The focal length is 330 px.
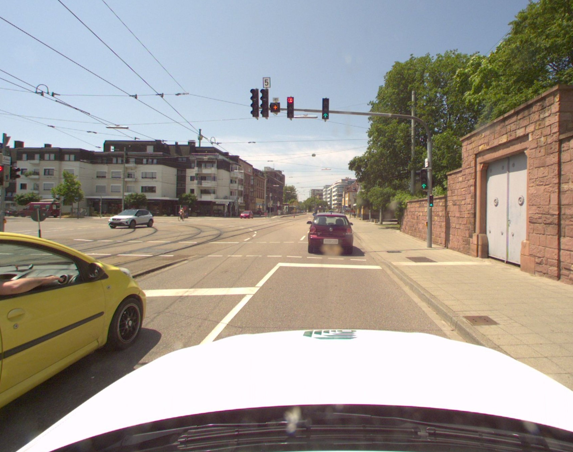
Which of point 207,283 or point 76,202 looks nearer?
point 207,283

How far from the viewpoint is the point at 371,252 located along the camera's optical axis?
12106mm

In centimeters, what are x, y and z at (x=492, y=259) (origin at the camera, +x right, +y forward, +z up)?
(605, 895, -98)

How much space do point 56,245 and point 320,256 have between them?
26.9 ft

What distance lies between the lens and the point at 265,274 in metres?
7.85

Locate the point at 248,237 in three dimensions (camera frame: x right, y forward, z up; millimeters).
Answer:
(-2073, 19498, -610)

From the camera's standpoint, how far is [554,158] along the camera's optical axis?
5.93 m

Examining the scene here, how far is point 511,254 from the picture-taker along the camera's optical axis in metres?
8.04

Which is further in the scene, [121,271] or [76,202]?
[76,202]

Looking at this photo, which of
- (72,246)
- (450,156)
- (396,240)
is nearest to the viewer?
(72,246)

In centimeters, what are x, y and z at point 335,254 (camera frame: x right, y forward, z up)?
(176, 1124, -98)

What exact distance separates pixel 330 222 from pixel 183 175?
66.4m

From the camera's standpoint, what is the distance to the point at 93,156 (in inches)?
2698

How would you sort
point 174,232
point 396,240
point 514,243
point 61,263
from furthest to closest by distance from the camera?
point 174,232, point 396,240, point 514,243, point 61,263

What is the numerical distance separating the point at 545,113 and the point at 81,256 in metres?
8.31

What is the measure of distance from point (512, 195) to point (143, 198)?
63830 millimetres

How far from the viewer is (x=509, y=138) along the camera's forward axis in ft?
24.8

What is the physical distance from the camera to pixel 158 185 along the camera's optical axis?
6720cm

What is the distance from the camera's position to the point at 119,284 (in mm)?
3884

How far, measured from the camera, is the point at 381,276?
299 inches

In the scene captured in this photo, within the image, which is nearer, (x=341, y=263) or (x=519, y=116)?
(x=519, y=116)

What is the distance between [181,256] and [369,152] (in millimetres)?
15752

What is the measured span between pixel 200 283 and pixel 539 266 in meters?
7.23
